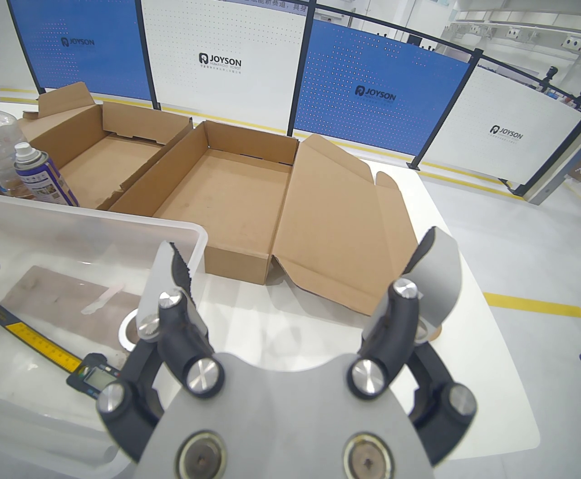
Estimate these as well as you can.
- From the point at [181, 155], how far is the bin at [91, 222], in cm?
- 22.2 centimetres
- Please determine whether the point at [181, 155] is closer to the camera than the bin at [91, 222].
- No
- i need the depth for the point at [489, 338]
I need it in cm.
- 30.1 centimetres
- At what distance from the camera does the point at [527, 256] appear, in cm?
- 161.6 centimetres
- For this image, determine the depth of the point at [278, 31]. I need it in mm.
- 1771 millimetres
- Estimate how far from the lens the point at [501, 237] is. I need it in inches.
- 67.5 inches
